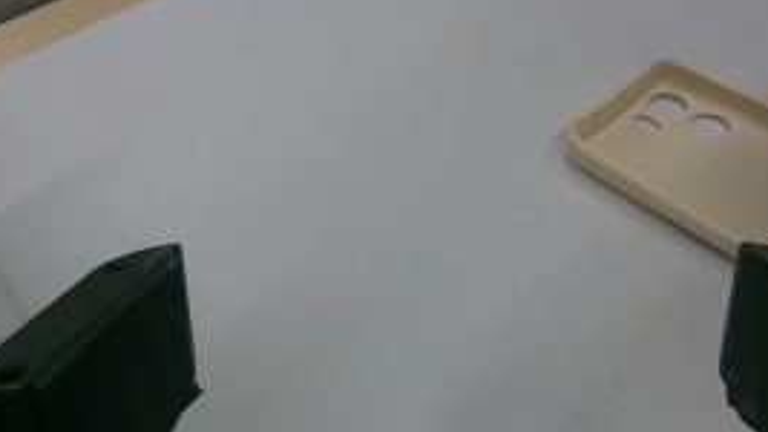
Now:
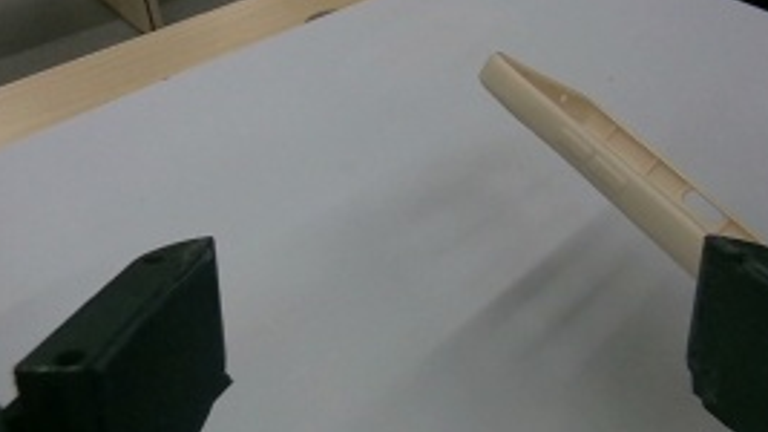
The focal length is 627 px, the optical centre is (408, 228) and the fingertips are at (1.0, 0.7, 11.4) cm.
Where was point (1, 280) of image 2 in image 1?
[27, 170]
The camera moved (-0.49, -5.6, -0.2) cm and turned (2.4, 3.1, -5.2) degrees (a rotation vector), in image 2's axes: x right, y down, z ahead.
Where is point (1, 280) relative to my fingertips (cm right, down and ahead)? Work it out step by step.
Same point in image 1: (27, 170)
Lens distortion: small
Corrected for the turn = (27, 170) rotated by (-2.4, -3.1, 5.2) degrees = (-13, 158)
Shift in y = 158 - 280 = -122 px
Pixels from centre = 158 - 228 = -70 px
Depth = (focal length · move down - pixels from centre · move ahead) / shift = (627 · (-5.6) - (-70) · (-0.2)) / (-122) = (-3511.2 - 14) / (-122) = -3525.2 / (-122) = 28.9 cm
Right of the camera ≈ -19.0 cm
Down from the camera ≈ 2.4 cm
From the fingertips = (right, down, depth) - fingertips = (-19.0, 2.4, 28.9) - (1.0, 0.7, 11.4) = (-20.0, 1.7, 17.5) cm
Would the fingertips close on that exact spot? no
